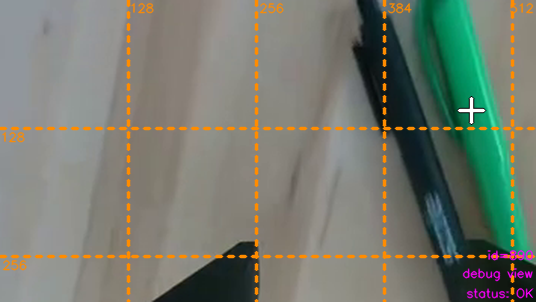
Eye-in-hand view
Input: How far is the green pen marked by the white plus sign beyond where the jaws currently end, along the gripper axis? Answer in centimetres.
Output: Looking down the gripper's axis, the fingertips are behind the green pen marked by the white plus sign by 4.8 cm.
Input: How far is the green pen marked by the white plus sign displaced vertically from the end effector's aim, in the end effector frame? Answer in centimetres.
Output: The gripper's vertical error to the green pen marked by the white plus sign, expressed in its own frame, is 2.6 cm up.
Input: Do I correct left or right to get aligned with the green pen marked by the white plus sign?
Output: To reach the green pen marked by the white plus sign, the hand has to go right.
